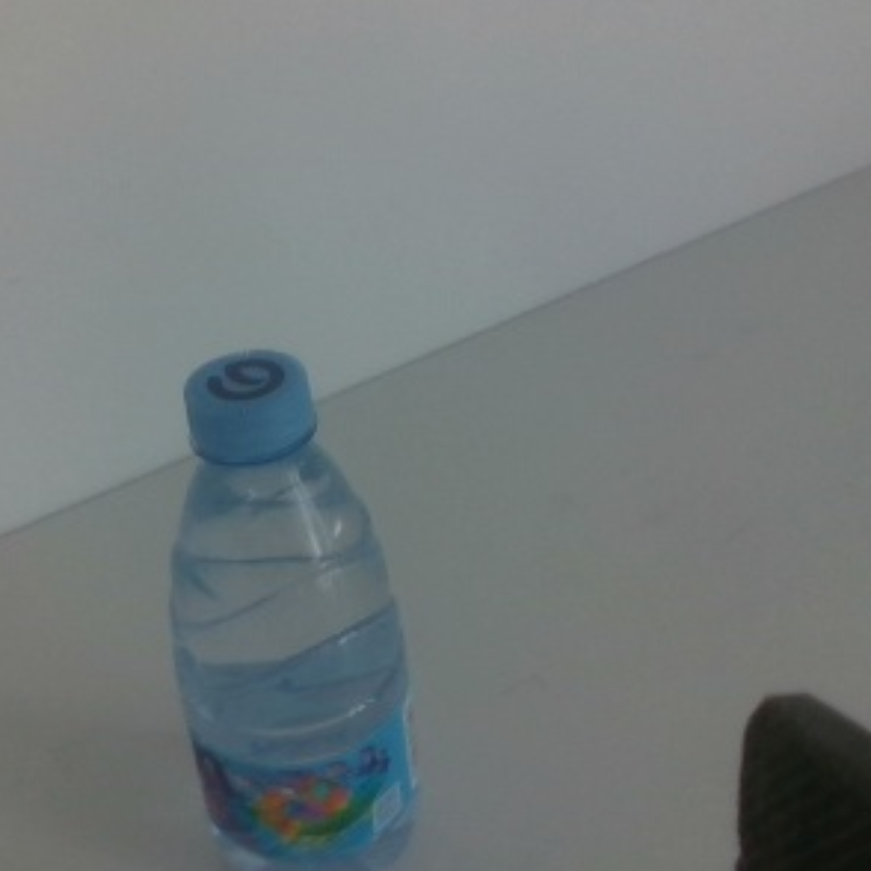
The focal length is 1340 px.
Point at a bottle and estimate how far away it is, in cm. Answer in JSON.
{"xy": [288, 632], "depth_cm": 36.2}
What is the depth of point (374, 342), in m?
0.656
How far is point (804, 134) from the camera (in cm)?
75.2
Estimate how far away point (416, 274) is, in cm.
65.0
